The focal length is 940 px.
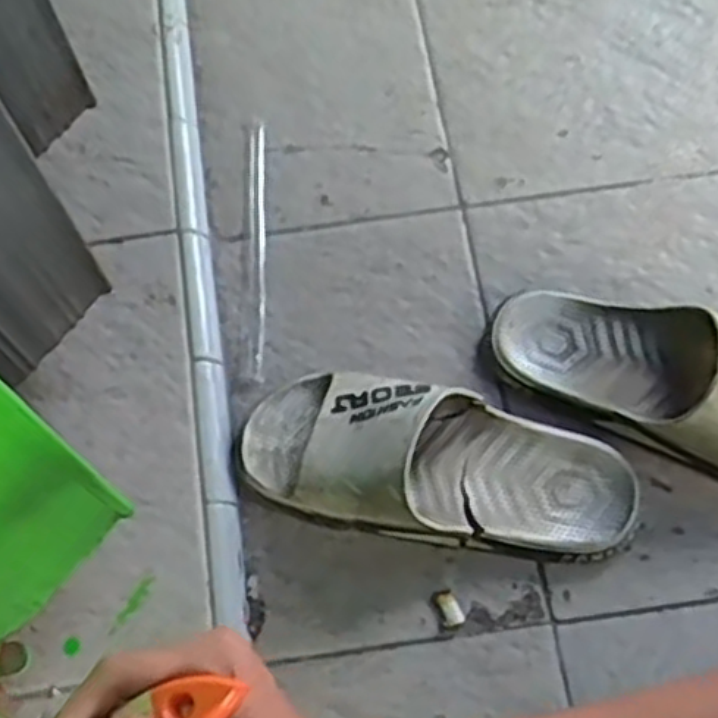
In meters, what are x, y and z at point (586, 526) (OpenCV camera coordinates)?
(0.138, 0.102, 0.575)

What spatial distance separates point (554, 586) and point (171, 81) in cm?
46.0

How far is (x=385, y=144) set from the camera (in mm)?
703

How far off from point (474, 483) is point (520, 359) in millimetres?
96

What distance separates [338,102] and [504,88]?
12.6cm

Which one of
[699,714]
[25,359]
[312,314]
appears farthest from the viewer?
[312,314]

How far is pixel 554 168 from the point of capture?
2.273 ft

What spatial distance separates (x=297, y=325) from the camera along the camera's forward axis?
64.7 cm

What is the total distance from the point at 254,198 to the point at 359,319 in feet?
0.403

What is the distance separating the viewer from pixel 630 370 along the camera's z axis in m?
0.613

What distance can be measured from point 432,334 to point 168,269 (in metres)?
0.186

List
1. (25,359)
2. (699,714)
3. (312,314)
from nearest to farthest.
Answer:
1. (699,714)
2. (25,359)
3. (312,314)

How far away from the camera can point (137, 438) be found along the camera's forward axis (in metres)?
0.596

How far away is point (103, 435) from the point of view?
59.9cm

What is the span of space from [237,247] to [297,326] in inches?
3.07

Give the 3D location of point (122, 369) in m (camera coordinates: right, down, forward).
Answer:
(-0.156, 0.007, 0.617)

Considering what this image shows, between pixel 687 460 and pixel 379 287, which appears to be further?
pixel 379 287

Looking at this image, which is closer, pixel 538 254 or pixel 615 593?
pixel 615 593

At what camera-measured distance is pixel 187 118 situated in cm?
70.9

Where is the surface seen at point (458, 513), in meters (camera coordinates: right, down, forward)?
(0.060, 0.094, 0.572)

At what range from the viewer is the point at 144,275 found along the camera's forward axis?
643 mm

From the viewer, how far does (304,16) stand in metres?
0.751
